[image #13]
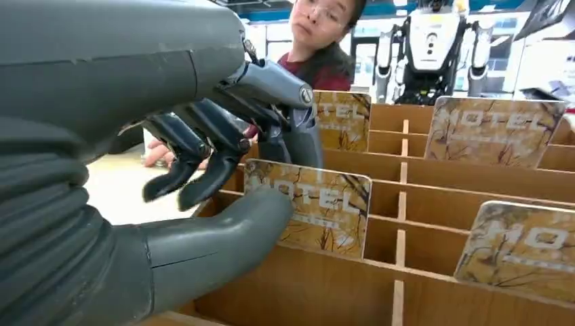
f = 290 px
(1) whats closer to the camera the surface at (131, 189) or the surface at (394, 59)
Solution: surface at (131, 189)
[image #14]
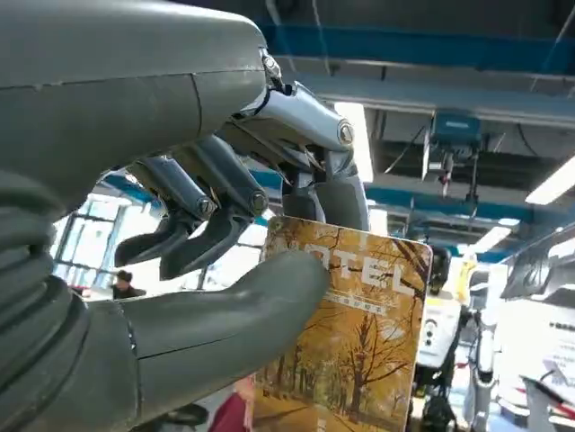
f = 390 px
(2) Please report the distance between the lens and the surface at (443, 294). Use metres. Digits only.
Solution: 1.96
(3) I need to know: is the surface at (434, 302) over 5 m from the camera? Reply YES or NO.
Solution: NO
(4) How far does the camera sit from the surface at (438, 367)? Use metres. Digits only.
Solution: 1.80
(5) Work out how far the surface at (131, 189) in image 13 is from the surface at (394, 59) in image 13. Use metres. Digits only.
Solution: 1.98
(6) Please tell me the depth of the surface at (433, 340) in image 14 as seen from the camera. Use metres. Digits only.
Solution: 1.82
